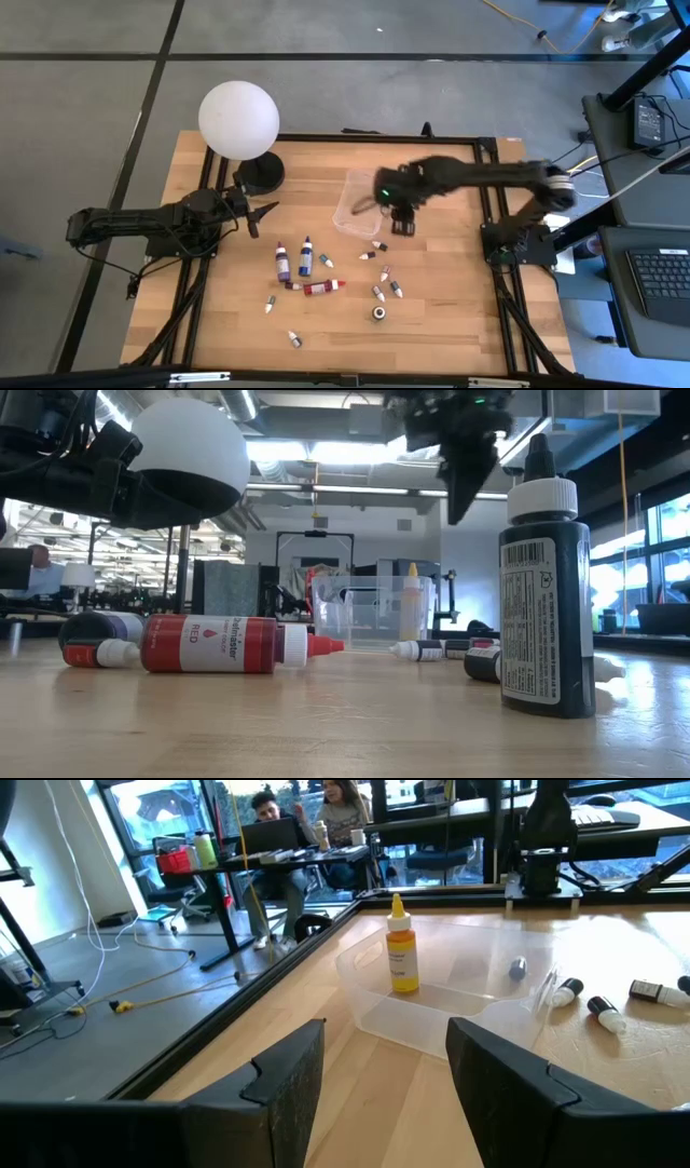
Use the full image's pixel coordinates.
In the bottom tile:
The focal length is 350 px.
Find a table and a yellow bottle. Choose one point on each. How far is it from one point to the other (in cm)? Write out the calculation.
Table: at (282, 860), depth ≈ 201.7 cm
Yellow bottle: at (400, 947), depth ≈ 39.3 cm
Difference in the image plane ≈ 77.2 cm
Depth difference = 201.7 - 39.3 = 162.4 cm
Total distance = √(difference in the image plane² + depth difference²) = √(77.2² + 162.4²) = 179.8 cm
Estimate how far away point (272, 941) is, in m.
2.98
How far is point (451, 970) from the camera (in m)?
0.47
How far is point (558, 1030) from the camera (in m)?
0.34
